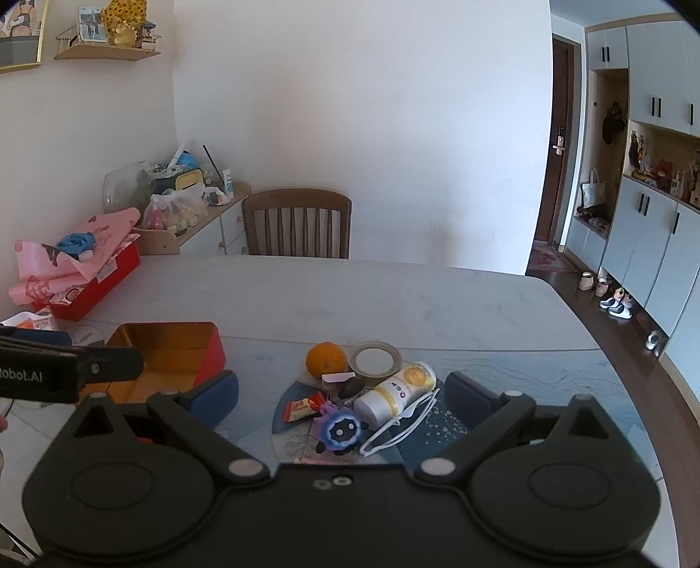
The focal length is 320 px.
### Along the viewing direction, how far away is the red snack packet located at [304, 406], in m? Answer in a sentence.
The red snack packet located at [304, 406] sits 0.377 m from the camera.

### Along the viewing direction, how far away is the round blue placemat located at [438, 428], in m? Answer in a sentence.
The round blue placemat located at [438, 428] sits 0.367 m from the camera.

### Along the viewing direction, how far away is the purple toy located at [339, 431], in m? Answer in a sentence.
The purple toy located at [339, 431] sits 0.321 m from the camera.

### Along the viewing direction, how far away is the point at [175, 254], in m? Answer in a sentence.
The point at [175, 254] sits 0.821 m from the camera.

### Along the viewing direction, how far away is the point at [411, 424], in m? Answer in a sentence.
The point at [411, 424] sits 0.375 m from the camera.

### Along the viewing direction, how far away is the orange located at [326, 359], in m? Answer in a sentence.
The orange located at [326, 359] sits 0.413 m from the camera.

